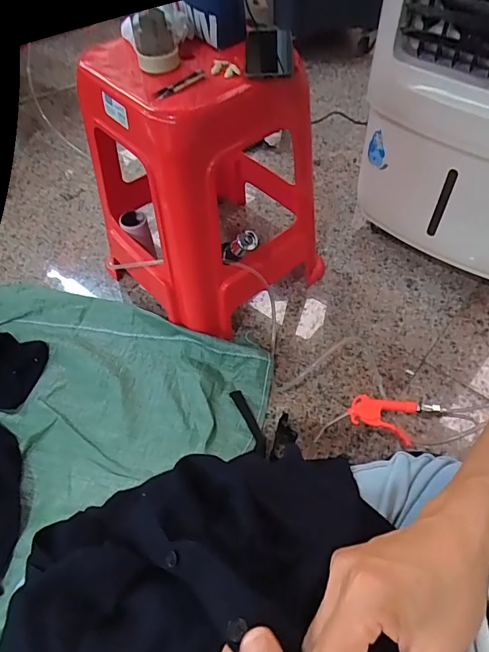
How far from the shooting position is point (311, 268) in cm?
106.4

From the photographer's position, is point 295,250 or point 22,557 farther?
point 295,250

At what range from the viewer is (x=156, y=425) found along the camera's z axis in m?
0.87

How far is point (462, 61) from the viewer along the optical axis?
751mm

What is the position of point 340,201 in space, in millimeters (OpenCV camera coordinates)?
(272, -353, 1243)

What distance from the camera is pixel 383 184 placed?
3.161 feet

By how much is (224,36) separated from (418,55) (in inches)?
13.71

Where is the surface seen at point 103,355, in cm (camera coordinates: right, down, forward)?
(-30.8, 6.4, 95.6)

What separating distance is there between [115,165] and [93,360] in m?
0.42

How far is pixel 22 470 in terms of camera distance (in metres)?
0.82

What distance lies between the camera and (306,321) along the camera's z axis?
3.289 ft

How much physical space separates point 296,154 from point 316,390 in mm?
480

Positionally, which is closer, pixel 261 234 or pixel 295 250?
pixel 295 250

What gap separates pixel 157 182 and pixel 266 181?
414 millimetres

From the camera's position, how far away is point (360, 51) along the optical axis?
1.75 metres

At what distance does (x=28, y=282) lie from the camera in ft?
3.58

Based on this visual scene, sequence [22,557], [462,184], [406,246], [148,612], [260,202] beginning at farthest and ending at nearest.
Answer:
[260,202]
[406,246]
[462,184]
[22,557]
[148,612]

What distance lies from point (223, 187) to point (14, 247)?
0.58 metres

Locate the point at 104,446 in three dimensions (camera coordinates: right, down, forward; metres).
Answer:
(-0.269, 0.231, 0.845)

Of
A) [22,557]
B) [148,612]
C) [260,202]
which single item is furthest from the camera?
[260,202]

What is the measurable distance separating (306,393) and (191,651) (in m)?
0.65

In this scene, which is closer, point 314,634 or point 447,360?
point 314,634

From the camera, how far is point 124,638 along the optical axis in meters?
0.29
